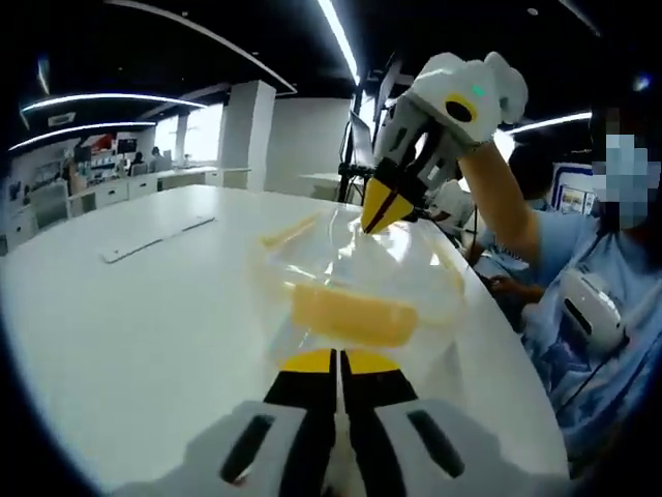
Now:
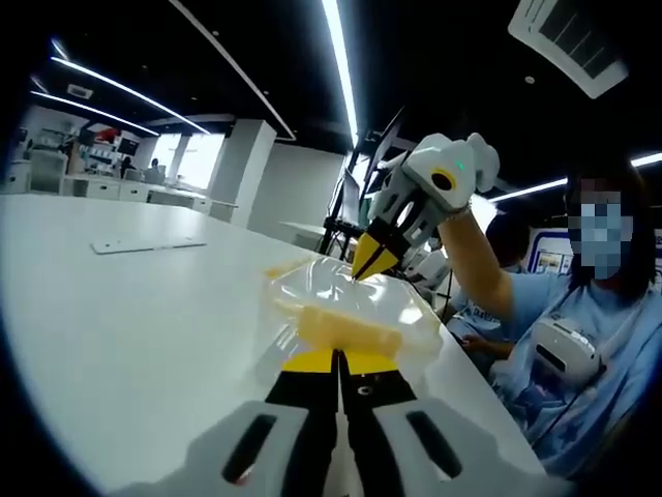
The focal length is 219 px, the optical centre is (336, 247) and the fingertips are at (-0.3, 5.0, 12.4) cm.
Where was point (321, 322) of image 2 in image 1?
[319, 304]
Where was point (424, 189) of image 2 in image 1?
[438, 121]
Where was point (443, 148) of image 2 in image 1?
[455, 70]
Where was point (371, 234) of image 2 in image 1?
[380, 179]
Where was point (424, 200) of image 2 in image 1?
[440, 133]
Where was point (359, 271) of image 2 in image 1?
[370, 224]
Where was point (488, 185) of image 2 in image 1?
[516, 116]
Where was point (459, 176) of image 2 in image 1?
[480, 105]
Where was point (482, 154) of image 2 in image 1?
[505, 78]
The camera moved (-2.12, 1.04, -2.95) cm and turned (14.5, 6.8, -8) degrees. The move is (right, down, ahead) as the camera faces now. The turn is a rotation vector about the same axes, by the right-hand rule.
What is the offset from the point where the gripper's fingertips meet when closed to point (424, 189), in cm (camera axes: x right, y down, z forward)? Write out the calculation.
In image 1: (438, 121)
Lens distortion: too large to triangulate
Depth by eye ≈ 21.8 cm
Right of the camera ≈ 9.5 cm
Down from the camera ≈ -6.2 cm
From the fingertips = (right, down, depth) - fingertips = (9.5, -6.2, 21.8) - (-0.3, 5.0, 12.4) = (9.8, -11.2, 9.4) cm
Between the fingers? no
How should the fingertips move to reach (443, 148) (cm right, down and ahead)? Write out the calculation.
In image 1: (455, 70)
Lens distortion: too large to triangulate
Depth by eye ≈ 16.9 cm
Right of the camera ≈ 9.8 cm
Down from the camera ≈ -9.1 cm
From the fingertips = (right, down, depth) - fingertips = (9.8, -9.1, 16.9) - (-0.3, 5.0, 12.4) = (10.1, -14.1, 4.5) cm
Between the fingers? no
